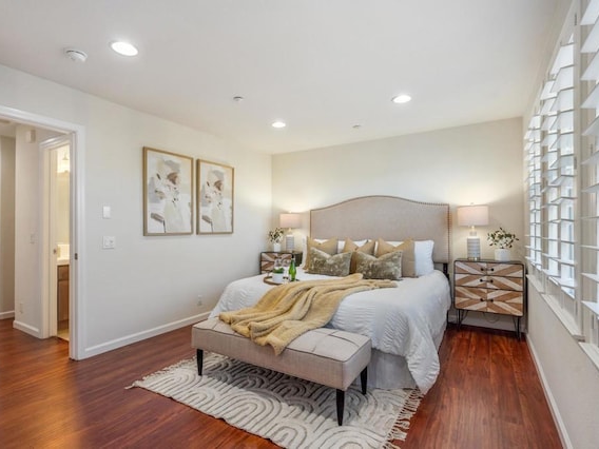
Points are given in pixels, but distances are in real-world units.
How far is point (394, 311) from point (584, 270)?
116 centimetres

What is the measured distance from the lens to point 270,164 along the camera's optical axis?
18.5 ft

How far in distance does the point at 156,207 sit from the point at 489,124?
3.95m

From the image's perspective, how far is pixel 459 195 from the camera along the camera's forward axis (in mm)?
4258

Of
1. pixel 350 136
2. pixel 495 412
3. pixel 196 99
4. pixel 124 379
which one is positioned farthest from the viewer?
pixel 350 136

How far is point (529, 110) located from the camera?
3.26m

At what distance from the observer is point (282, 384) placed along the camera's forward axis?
254 cm

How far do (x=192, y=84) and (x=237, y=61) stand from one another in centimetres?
61

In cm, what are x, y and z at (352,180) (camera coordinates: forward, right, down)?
(492, 76, -63)

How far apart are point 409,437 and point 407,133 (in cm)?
358

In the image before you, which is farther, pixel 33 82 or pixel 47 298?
pixel 47 298

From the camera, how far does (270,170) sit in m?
5.65

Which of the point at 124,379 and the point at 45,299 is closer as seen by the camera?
the point at 124,379

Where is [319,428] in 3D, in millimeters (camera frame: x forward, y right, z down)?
(2013, 114, 1201)

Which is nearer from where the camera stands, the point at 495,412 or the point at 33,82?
the point at 495,412

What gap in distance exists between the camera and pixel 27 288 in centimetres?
383

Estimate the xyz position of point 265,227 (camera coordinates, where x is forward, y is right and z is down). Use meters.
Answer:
(5.52, -0.56, 0.04)

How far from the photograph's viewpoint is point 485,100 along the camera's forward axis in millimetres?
3381

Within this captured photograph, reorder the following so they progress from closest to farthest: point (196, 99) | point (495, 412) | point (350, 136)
point (495, 412), point (196, 99), point (350, 136)

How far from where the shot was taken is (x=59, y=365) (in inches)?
115

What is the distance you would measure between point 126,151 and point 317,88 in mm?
2052

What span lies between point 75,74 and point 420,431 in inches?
140

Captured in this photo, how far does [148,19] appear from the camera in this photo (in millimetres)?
2000
